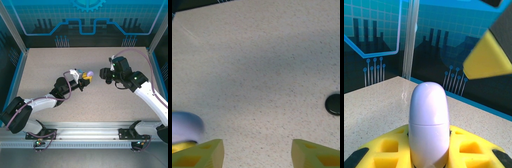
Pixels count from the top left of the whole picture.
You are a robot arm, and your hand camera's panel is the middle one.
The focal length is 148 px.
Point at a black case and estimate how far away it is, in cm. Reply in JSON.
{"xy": [337, 103], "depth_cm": 31.3}
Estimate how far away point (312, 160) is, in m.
0.064
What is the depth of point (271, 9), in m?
0.491
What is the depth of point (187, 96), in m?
0.510
